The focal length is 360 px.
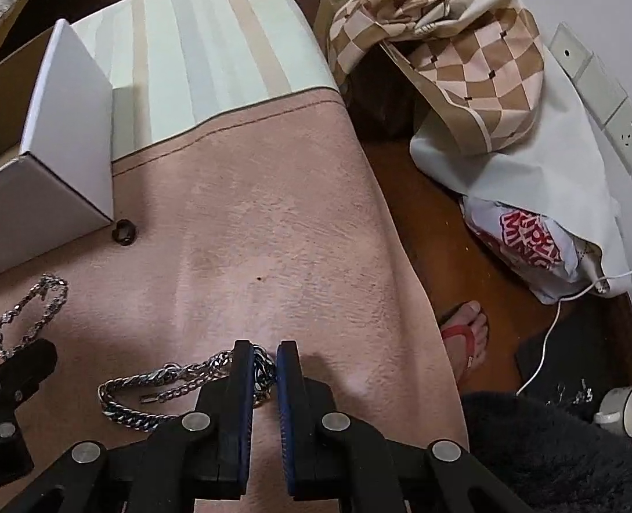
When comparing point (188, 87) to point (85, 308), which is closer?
point (85, 308)

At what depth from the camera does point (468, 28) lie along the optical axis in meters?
0.474

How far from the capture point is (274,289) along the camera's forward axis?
0.490 ft

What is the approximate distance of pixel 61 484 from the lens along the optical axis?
44mm

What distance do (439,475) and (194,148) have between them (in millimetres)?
179

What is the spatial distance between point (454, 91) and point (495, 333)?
39.1 centimetres

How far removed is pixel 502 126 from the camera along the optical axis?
1.427 ft

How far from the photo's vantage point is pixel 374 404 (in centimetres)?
13.2

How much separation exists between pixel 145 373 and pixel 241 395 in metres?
0.078

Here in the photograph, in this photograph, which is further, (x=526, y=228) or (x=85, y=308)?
(x=526, y=228)

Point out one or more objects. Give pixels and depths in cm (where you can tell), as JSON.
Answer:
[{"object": "pink mat", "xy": [267, 243], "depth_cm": 15.6}, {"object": "thick silver chain", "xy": [133, 419]}, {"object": "sandal", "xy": [468, 336], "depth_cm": 50.3}, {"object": "power strip", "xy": [627, 139]}, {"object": "checkered cloth bag", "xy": [453, 46], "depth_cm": 50.5}]

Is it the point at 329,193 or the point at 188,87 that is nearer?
the point at 329,193

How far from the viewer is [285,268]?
152 millimetres

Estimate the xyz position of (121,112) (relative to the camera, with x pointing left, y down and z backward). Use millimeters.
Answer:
(123, -95, -193)

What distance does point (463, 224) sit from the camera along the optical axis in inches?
24.26

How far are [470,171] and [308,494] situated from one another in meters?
0.570

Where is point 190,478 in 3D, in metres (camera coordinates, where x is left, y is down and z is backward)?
(0.024, 0.046, -0.060)

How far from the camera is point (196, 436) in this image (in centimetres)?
6.9
